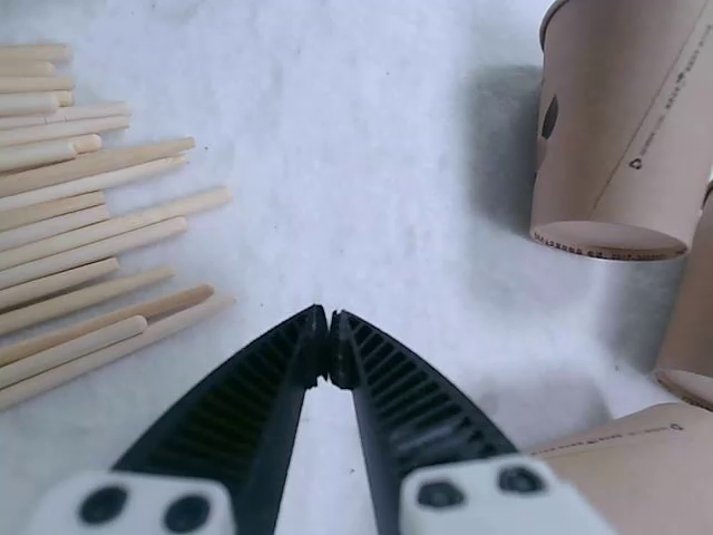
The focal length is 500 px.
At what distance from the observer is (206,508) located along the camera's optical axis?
73 millimetres

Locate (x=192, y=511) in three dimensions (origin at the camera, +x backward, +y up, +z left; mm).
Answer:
(-73, -35, 25)

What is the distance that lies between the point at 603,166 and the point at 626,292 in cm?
9.0

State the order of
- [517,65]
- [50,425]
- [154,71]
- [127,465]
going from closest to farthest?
[127,465] < [50,425] < [154,71] < [517,65]

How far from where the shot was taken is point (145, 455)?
0.086 m

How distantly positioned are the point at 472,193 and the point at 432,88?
53mm

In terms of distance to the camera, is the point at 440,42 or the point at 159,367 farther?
the point at 440,42

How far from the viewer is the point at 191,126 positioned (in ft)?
0.632

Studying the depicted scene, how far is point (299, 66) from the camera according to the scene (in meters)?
0.214

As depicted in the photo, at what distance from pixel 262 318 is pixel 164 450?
9.4cm

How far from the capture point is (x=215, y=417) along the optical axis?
0.311 ft

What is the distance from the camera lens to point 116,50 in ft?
0.630

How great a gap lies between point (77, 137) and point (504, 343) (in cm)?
17.6

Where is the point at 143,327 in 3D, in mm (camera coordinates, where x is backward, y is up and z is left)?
(-164, -19, 73)

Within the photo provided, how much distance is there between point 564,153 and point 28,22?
0.201m

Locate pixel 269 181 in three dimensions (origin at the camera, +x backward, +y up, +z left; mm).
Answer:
(-196, 34, 38)

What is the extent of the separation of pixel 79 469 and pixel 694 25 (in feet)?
0.756

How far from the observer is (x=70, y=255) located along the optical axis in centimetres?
16.2

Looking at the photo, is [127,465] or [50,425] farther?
[50,425]

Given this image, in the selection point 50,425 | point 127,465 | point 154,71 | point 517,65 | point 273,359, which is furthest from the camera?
point 517,65

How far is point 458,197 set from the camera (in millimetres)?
219

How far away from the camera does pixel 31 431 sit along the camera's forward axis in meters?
0.151
